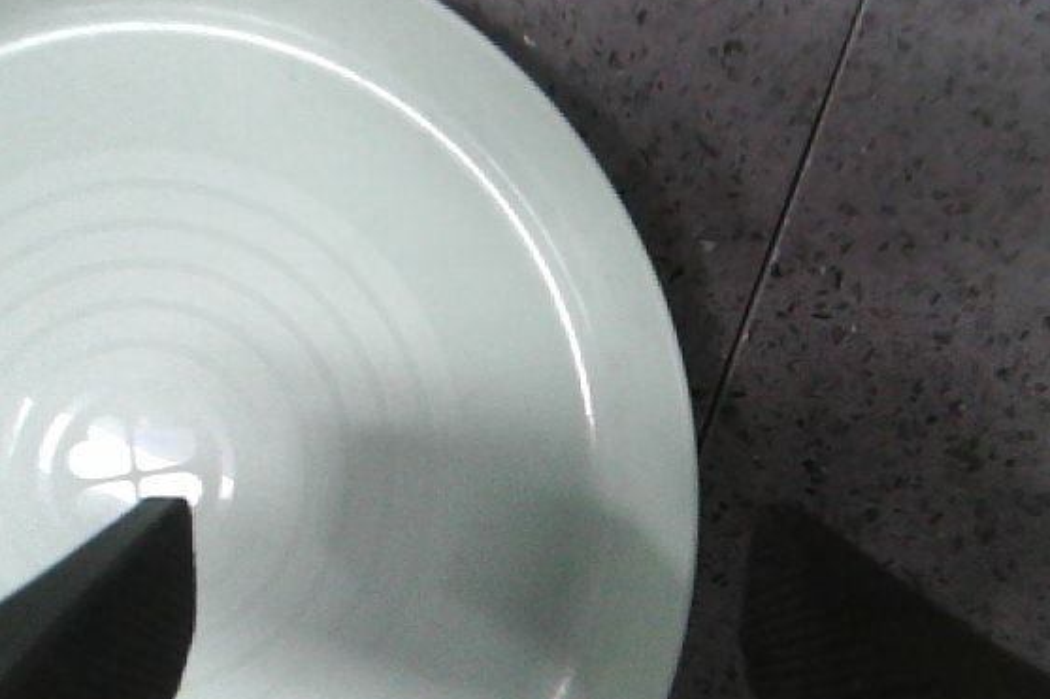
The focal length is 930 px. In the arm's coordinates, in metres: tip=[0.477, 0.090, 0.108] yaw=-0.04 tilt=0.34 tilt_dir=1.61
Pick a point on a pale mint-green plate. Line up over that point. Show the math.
Pale mint-green plate: pixel (242, 242)
Where the gripper would land: (476, 493)
Gap right in the picture ≈ -0.044 m
Gap up in the picture ≈ 0.045 m
Picture right, in the arm's axes = (cos(yaw), sin(yaw)) = (cos(-0.04), sin(-0.04)) = (0.999, -0.040)
Picture up, in the arm's axes = (-sin(yaw), cos(yaw)) = (0.040, 0.999)
Move = gap right × picture right + gap up × picture up = -0.044 × (0.999, -0.040) + 0.045 × (0.040, 0.999) = (-0.042, 0.047) m
Goal = tip + move = (0.477, 0.090) + (-0.042, 0.047) = (0.435, 0.137) m
Distance to move = √((-0.042)² + 0.047²) = 0.063 m
Already lined up (within 0.02 m)? 0.063 ≥ 0.02, so no
